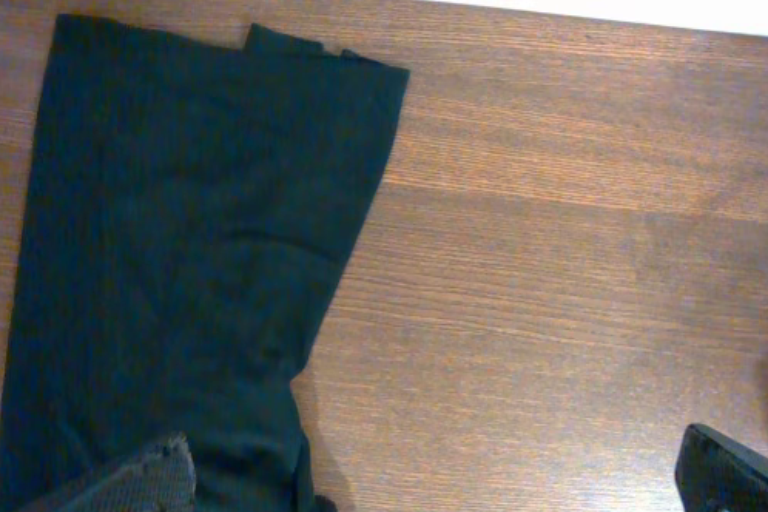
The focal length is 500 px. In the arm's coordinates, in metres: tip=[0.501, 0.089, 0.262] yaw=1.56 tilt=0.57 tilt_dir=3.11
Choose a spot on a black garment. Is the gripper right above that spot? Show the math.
Black garment: at (213, 147)
Where the gripper would land: (430, 364)
Error right in the picture ≈ -0.163 m
Error up in the picture ≈ 0.156 m
Picture right, in the arm's axes = (cos(yaw), sin(yaw)) = (cos(1.56), sin(1.56)) = (0.011, 1.000)
Picture up, in the arm's axes = (-sin(yaw), cos(yaw)) = (-1.000, 0.011)
Move = error right × picture right + error up × picture up = -0.163 × (0.011, 1.000) + 0.156 × (-1.000, 0.011) = (-0.158, -0.161) m
New position = tip + move = (0.501, 0.089) + (-0.158, -0.161) = (0.343, -0.072) m
Length of the move = √((-0.158)² + (-0.161)²) = 0.226 m
Lined up (within 0.02 m)? 0.226 ≥ 0.02, so no
